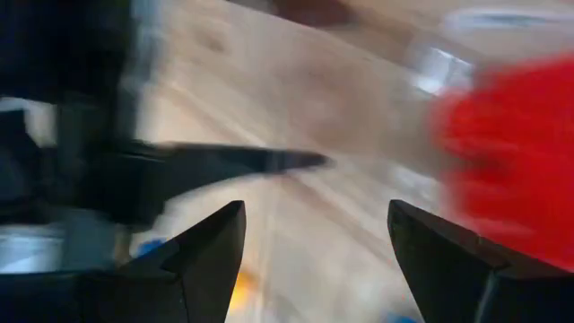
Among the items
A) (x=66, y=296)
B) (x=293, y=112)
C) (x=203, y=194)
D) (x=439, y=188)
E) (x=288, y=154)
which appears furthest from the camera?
(x=203, y=194)

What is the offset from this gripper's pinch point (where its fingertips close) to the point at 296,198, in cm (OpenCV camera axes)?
(-0.7, 0.6, 9.5)

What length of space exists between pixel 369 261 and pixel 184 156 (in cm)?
13.3

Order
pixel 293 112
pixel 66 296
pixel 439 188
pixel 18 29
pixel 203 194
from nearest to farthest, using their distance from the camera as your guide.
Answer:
pixel 66 296 < pixel 18 29 < pixel 439 188 < pixel 293 112 < pixel 203 194

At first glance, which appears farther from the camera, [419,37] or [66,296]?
[419,37]

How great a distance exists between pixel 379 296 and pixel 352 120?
11.2 centimetres

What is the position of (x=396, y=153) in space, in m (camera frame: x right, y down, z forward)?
(0.057, -0.005, 0.159)

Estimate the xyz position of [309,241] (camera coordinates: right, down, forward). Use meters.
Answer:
(0.013, 0.055, 0.206)

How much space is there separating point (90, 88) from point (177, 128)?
17.4 cm

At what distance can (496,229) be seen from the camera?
139 mm

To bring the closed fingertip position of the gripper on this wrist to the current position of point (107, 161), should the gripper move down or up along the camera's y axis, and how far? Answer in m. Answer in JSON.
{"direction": "up", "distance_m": 0.019}

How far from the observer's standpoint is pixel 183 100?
0.824ft

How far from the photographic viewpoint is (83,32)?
0.090 meters

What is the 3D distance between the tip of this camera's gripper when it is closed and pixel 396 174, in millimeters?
71

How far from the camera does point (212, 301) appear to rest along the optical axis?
0.245 feet

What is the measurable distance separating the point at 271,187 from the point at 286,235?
1.47 inches

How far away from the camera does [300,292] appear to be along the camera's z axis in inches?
8.76

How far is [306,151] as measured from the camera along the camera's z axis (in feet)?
0.628

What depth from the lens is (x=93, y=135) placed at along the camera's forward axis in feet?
0.314

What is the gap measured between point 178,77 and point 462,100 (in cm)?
21.4

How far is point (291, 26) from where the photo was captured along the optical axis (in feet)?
0.583

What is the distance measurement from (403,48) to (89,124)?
0.139 m

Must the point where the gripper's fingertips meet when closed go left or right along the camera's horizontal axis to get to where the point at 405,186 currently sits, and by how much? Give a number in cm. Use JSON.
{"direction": "right", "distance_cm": 5.2}

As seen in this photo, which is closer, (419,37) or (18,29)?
(18,29)

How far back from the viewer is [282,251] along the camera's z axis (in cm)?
22.3

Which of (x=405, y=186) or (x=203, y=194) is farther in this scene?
(x=203, y=194)

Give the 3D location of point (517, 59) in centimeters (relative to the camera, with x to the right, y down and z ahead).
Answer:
(9.5, -4.3, 12.2)
